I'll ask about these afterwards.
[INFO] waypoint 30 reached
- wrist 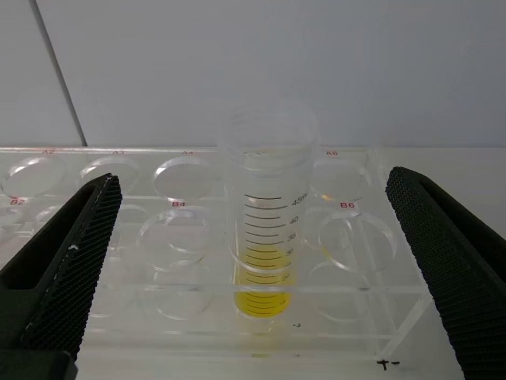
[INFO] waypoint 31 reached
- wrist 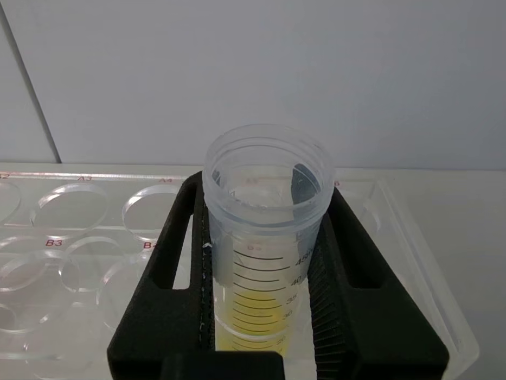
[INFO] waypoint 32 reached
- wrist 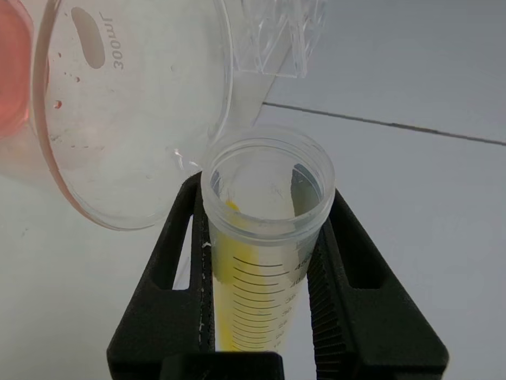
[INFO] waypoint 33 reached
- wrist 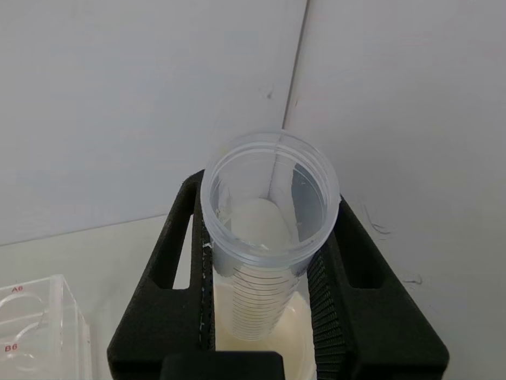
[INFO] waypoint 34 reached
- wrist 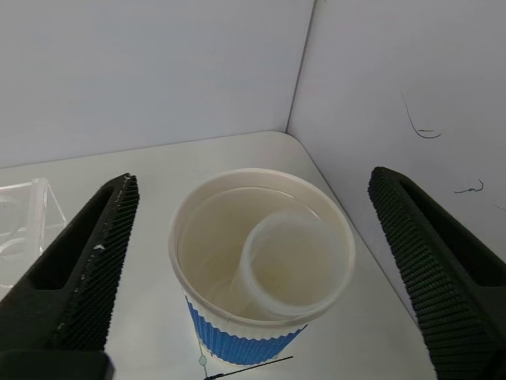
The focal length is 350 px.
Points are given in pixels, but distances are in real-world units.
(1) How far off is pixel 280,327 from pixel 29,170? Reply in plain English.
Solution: The distance is about 25.7 centimeters.
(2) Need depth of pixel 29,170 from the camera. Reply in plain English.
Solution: Its depth is about 28.0 centimeters.
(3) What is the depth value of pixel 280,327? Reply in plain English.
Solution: Roughly 12.8 centimeters.
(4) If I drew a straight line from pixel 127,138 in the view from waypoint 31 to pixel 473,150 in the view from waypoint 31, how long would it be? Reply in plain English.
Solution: The distance is about 26.2 centimeters.
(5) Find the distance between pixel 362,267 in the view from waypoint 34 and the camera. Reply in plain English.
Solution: 25.3 centimeters.
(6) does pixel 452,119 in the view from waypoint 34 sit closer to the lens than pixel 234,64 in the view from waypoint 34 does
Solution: yep
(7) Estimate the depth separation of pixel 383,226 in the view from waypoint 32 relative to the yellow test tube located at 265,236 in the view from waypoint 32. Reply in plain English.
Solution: My estimate is 25.2 centimeters.
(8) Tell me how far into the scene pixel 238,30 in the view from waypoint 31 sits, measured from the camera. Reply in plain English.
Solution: Close to 21.1 centimeters.
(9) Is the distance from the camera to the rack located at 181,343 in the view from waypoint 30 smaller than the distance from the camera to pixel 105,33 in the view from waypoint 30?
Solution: yep
